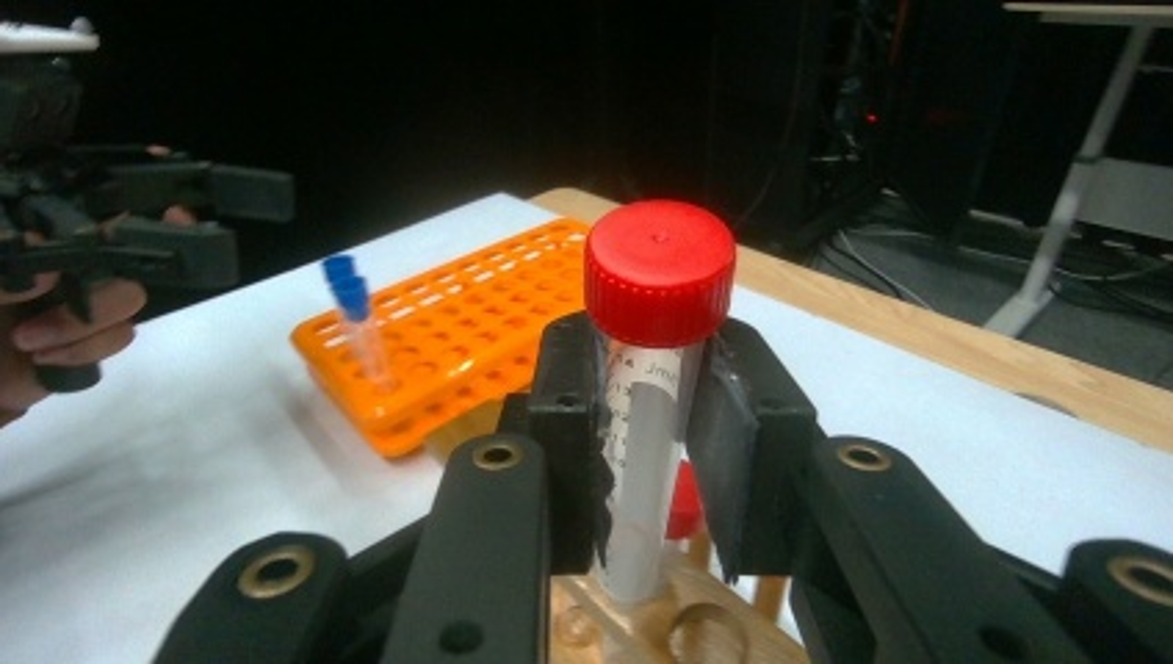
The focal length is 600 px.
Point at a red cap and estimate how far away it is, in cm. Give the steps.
Position in the image: (662, 250)
Endpoints: (588, 269), (732, 278)
Size in the image = sqrt((732 - 588)**2 + (278 - 269)**2) = 144 px
Actual size ~ 1.6 cm
Depth = focal length * actual size / size in the image = 600 * 1.6 / 144 = 6.7 cm
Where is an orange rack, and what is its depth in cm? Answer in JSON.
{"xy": [463, 316], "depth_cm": 39.4}
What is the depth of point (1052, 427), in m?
0.35
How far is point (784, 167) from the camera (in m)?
1.58
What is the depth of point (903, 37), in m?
1.85
